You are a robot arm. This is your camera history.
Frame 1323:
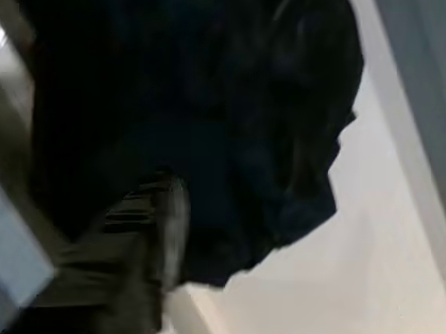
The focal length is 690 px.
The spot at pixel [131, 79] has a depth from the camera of 0.281 meters.
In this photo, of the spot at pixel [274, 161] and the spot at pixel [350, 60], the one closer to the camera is the spot at pixel [274, 161].
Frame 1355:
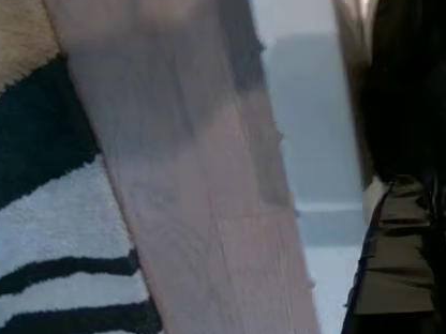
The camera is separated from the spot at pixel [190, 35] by 0.600 meters.
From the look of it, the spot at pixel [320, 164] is 0.170 meters from the camera.
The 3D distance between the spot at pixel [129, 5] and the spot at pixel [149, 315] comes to 0.302 meters.
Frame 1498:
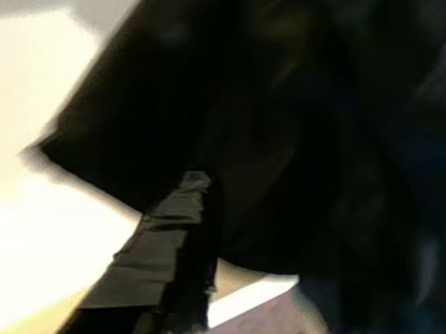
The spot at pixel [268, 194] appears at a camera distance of 0.140 meters.
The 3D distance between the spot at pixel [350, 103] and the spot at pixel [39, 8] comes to 0.236 meters.
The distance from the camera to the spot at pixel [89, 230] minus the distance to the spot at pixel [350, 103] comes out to 0.256 meters.
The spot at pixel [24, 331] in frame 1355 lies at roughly 0.752 meters from the camera.
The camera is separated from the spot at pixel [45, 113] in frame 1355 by 0.654 meters.
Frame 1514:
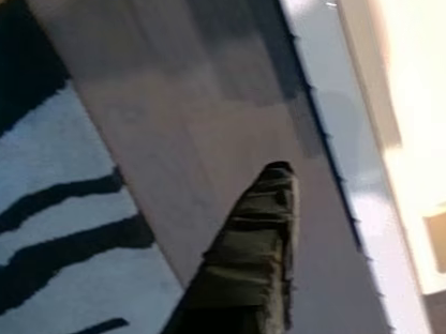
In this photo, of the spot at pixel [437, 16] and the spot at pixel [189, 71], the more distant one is the spot at pixel [189, 71].
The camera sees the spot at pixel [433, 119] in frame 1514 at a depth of 0.406 meters.
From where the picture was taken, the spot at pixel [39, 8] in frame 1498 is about 0.332 meters away.
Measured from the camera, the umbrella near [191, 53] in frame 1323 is 0.273 meters away.
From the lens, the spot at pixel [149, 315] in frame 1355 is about 0.716 meters away.
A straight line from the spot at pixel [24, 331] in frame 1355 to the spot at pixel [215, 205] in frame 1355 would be 0.256 meters long.
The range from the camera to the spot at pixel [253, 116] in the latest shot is 0.731 meters.
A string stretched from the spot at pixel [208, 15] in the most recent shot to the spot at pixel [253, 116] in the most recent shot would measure 0.108 meters.
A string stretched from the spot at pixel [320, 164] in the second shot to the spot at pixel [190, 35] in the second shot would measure 0.445 meters.
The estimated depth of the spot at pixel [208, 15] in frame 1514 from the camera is 0.693 meters.
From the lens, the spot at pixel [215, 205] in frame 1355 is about 0.657 meters away.
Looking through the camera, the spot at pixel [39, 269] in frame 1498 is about 0.387 meters away.
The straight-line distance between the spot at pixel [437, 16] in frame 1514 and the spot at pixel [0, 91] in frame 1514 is 0.488 meters.
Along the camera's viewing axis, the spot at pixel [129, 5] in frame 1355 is 0.602 meters out.
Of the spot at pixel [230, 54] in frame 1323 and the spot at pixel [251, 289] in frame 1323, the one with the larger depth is the spot at pixel [251, 289] in frame 1323.
